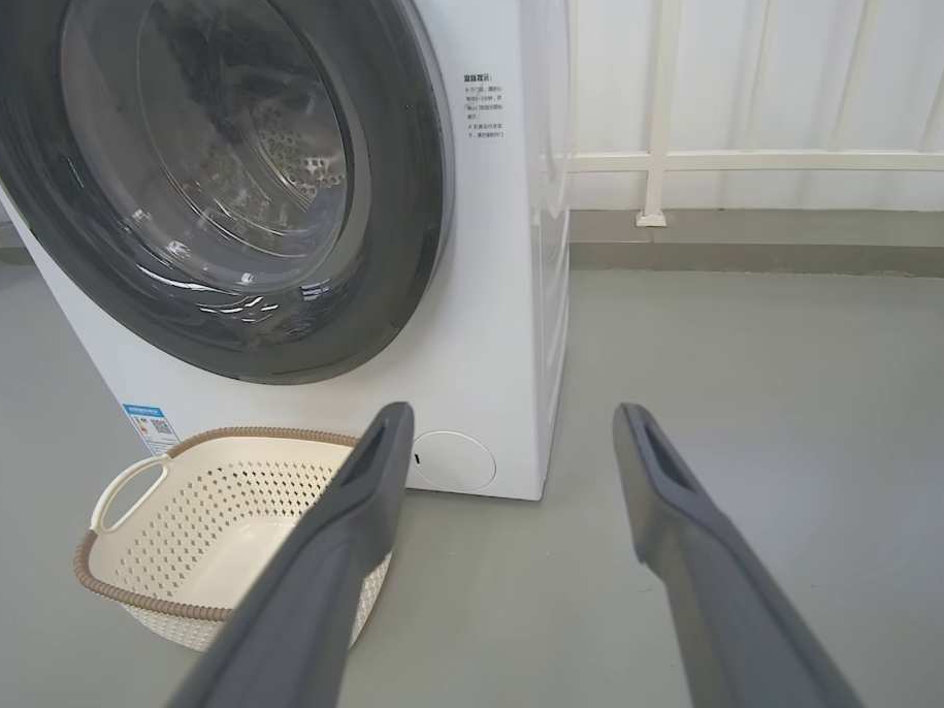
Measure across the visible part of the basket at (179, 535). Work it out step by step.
True span ~ 22.0 cm
Edge pixels: (126, 609), (260, 427)
Apparent span = sqrt((260 - 126)**2 + (609 - 427)**2) = 226 px
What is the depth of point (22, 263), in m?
1.531
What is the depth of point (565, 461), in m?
0.673
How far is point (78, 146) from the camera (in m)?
0.467
